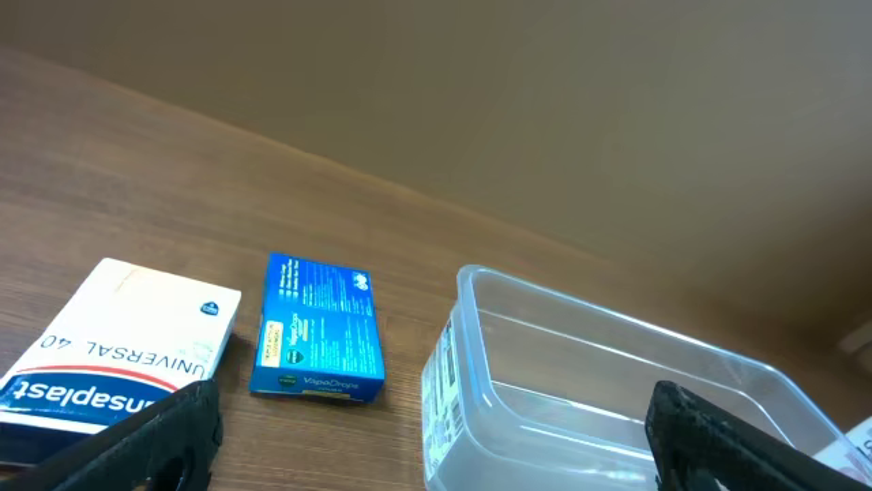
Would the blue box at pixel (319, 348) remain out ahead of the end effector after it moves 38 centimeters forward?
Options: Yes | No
No
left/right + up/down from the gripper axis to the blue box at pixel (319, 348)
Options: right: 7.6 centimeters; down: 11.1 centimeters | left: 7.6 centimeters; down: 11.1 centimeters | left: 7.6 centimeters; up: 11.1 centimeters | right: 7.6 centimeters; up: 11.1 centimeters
left: 7.6 centimeters; down: 11.1 centimeters
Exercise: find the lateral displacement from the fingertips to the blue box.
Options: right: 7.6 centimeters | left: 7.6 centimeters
left: 7.6 centimeters
